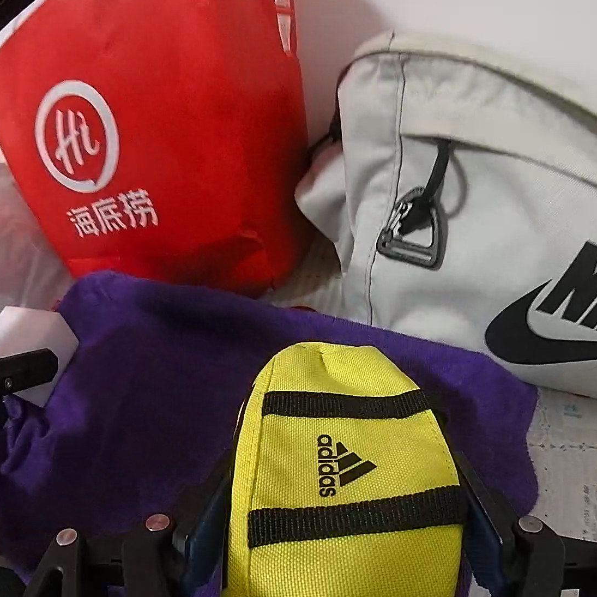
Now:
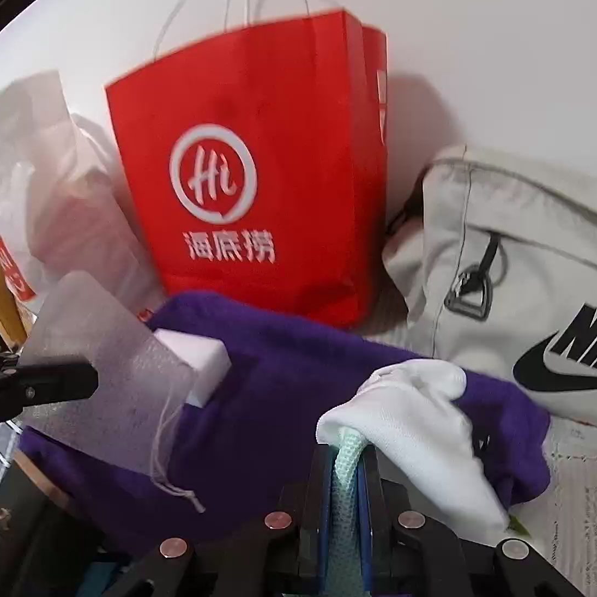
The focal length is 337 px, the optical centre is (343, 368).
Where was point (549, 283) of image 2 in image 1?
[533, 211]
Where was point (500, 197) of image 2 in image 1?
[449, 91]
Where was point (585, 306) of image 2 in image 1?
[588, 244]
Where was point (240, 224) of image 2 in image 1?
[113, 187]
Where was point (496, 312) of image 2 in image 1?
[454, 255]
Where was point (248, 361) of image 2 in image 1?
[148, 345]
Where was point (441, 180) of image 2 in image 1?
[362, 80]
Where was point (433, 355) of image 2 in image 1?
[371, 320]
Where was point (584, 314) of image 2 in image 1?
[586, 256]
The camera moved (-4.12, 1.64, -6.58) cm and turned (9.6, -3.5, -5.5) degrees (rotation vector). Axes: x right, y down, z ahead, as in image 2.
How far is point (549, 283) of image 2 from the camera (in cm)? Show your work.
In image 1: (533, 211)
Lens distortion: too large to triangulate
Depth ≈ 19.0 cm
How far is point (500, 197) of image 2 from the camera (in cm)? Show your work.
In image 1: (449, 91)
Lens distortion: too large to triangulate
Depth ≈ 19.2 cm
